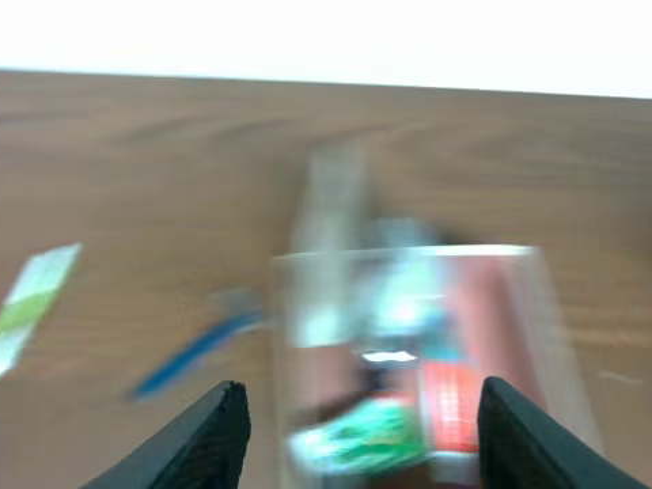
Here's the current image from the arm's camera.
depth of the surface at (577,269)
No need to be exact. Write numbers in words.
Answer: Forty-four centimetres
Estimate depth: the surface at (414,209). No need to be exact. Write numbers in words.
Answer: Forty-six centimetres
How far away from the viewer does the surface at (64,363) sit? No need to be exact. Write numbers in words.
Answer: Thirty-eight centimetres
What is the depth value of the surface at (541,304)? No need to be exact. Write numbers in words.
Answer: Forty-two centimetres
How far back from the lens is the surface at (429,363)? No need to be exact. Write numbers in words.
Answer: Thirty-nine centimetres
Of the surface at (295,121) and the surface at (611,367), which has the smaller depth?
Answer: The surface at (611,367)
